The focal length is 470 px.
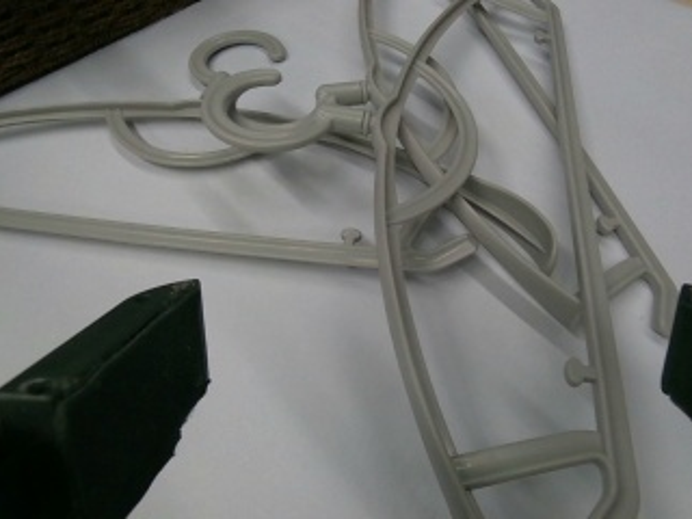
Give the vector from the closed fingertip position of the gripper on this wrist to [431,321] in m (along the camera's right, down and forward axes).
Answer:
(0.021, 0.022, 0.102)

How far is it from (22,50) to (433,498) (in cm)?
37.2

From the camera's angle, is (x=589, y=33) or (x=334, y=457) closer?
(x=334, y=457)

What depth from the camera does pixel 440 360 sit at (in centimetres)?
20.3

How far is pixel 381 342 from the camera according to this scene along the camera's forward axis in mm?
211

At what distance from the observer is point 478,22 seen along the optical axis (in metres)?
0.330

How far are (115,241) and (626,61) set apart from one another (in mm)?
331

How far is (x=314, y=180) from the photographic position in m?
0.268

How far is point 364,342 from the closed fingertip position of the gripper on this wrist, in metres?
0.106

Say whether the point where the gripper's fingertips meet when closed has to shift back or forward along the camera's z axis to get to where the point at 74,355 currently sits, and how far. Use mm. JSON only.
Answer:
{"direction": "back", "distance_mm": 46}

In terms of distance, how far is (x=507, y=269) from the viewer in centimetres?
22.0

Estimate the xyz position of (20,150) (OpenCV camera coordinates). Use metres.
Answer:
(-0.202, -0.068, 0.310)

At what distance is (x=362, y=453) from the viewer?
0.187 m

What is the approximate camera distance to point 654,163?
9.71 inches

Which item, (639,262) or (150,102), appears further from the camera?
(150,102)

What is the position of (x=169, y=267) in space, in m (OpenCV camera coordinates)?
(-0.089, 0.004, 0.249)

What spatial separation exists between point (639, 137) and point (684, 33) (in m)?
0.115

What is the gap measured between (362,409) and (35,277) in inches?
7.23

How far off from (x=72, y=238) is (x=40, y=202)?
4.0 cm

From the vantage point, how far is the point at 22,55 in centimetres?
33.3

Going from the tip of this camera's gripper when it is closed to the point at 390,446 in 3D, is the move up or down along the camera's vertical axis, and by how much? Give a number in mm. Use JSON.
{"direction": "down", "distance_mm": 68}

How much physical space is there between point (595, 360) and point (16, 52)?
39.6cm

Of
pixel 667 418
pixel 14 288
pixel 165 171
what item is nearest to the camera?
pixel 667 418

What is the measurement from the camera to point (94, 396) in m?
0.060

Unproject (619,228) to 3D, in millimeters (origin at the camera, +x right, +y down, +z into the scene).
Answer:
(139, -16, 226)

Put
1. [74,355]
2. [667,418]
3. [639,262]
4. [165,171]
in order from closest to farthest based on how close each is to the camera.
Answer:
[74,355], [667,418], [639,262], [165,171]

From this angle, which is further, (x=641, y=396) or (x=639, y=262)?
(x=639, y=262)
